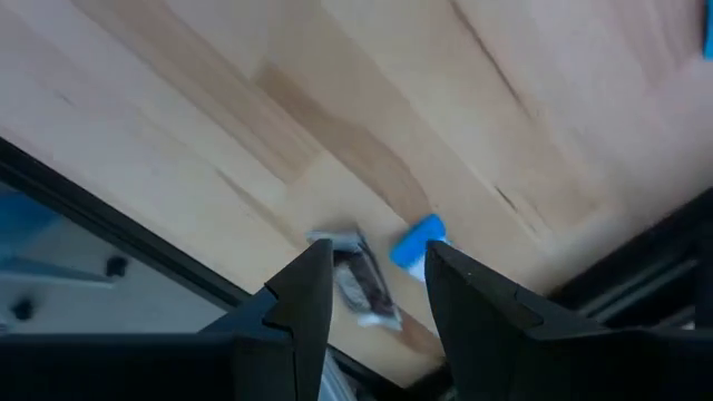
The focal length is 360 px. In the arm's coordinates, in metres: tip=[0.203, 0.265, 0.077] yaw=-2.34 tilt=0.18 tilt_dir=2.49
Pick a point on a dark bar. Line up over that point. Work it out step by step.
Dark bar: pixel (362, 284)
Going straight down, the gripper lands at: (373, 153)
Offset right in the image ≈ -0.004 m
Offset up in the image ≈ -0.075 m
Image right, in the arm's axes = (cos(yaw), sin(yaw)) = (cos(-2.34), sin(-2.34)) = (-0.696, -0.718)
Image up, in the arm's axes = (-sin(yaw), cos(yaw)) = (0.718, -0.696)
Move = offset right · image right + offset up · image up = -0.004 · (-0.696, -0.718) + (-0.075) · (0.718, -0.696) = (-0.051, 0.055) m
New position = tip + move = (0.203, 0.265) + (-0.051, 0.055) = (0.152, 0.320) m
Distance to move = √((-0.051)² + 0.055²) = 0.075 m
Lined up before moving (within 0.02 m)? 0.075 ≥ 0.02, so no
